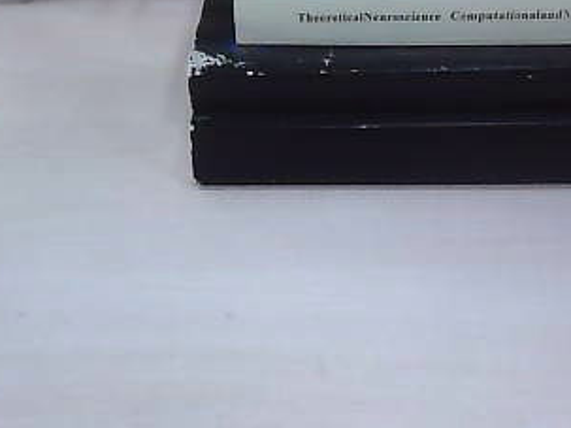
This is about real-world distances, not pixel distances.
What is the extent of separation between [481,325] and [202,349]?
96 millimetres

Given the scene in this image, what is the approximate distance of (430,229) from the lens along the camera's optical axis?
0.34 meters

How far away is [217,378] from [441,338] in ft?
0.25

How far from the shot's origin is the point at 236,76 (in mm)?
356

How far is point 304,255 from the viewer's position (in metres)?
0.33

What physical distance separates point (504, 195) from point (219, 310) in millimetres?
135

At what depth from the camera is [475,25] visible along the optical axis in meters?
0.36

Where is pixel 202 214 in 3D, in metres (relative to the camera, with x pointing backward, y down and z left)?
(-0.354, 0.000, 0.034)

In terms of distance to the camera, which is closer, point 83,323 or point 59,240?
point 83,323

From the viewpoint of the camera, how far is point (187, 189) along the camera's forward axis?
37.0cm

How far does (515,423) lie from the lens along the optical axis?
258 mm

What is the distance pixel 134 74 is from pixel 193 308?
0.648 feet

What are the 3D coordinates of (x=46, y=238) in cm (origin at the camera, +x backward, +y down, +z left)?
(-34.3, 1.0, 9.6)

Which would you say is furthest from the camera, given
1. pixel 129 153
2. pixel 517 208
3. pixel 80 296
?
pixel 129 153

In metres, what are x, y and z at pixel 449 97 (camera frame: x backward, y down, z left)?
(-0.358, -0.048, -0.068)

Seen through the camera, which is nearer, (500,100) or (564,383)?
(564,383)

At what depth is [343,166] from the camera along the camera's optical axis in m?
0.36

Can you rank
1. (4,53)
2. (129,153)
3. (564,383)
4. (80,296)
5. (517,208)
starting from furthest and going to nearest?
1. (4,53)
2. (129,153)
3. (517,208)
4. (80,296)
5. (564,383)

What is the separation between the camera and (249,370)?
279 mm

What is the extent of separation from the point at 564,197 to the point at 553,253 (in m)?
0.04

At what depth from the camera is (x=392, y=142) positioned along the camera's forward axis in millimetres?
359

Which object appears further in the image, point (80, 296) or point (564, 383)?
point (80, 296)

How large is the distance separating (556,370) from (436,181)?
114mm
